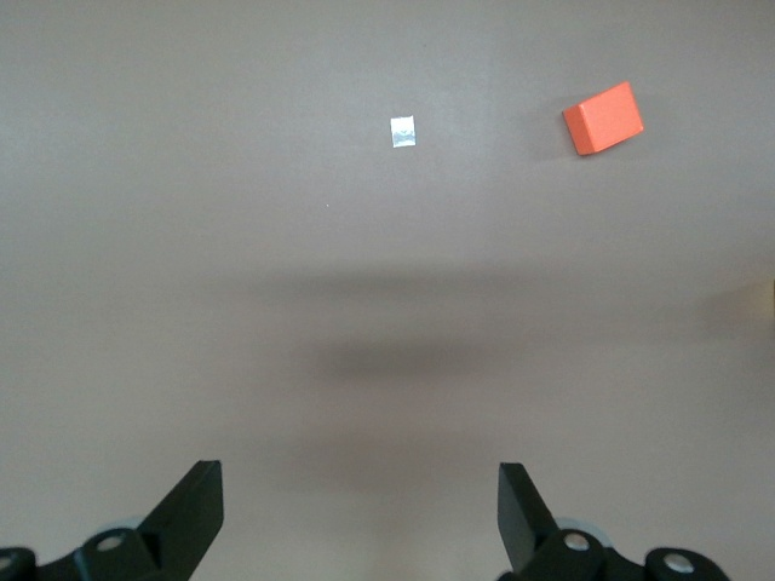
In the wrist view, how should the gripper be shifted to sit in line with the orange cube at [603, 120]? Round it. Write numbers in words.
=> right twenty-one centimetres, up twenty centimetres
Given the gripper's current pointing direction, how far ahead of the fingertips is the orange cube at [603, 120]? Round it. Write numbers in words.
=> thirty centimetres
